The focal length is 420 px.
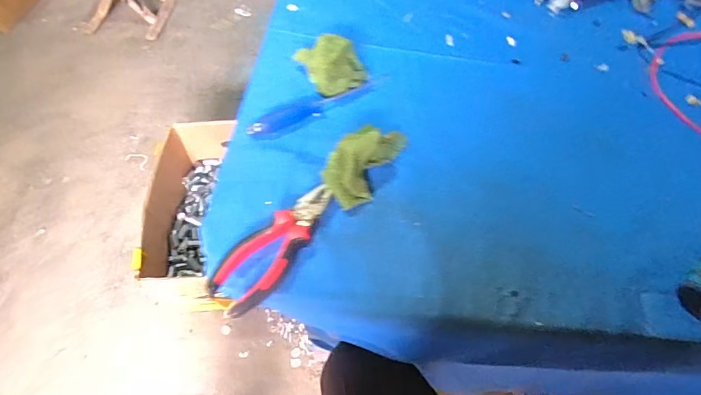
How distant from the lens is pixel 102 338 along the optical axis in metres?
1.009

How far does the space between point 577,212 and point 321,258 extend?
279 mm

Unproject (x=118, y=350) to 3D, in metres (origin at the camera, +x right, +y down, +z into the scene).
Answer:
(-0.538, 0.356, 0.987)

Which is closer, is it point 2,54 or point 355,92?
point 355,92

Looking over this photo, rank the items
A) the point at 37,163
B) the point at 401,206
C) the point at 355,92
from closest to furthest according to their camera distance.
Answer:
the point at 401,206 → the point at 355,92 → the point at 37,163

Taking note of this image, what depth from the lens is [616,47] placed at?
0.601 meters

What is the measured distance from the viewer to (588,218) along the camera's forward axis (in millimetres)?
449

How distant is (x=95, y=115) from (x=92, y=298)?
62.1 cm

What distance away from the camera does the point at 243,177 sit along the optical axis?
46.3 centimetres

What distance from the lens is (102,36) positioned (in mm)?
1543

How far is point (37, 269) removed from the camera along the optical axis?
1.078 meters

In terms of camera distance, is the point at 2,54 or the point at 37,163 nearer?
the point at 37,163

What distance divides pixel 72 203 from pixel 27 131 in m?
0.370

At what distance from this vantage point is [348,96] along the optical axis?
0.532 m

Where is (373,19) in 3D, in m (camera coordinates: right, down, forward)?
(0.033, -0.261, 0.623)

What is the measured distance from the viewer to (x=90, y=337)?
3.307 ft

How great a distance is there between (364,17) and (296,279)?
16.23 inches

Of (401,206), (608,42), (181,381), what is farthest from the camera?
(181,381)

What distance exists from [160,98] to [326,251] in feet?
3.977

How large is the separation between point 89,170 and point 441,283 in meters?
1.190

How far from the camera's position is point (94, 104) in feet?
4.546

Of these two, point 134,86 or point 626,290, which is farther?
point 134,86

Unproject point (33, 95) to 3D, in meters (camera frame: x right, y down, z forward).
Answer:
(-1.036, -0.333, 1.398)
